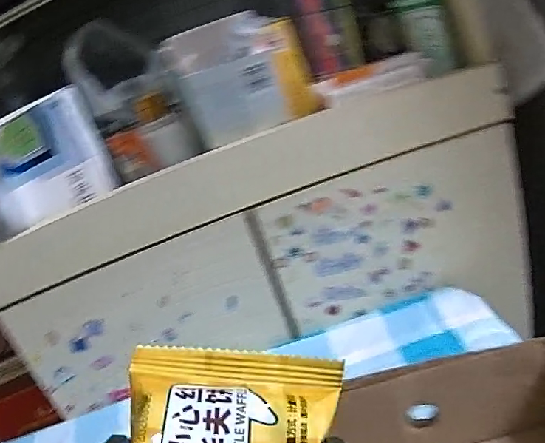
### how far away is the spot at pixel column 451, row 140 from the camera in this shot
489 mm

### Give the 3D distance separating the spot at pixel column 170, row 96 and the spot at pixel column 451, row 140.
263 mm

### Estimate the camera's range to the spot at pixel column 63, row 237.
466 mm

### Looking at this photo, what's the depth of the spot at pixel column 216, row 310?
513 mm

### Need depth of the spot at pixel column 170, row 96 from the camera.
508 mm

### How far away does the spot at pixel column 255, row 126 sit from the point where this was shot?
469 mm

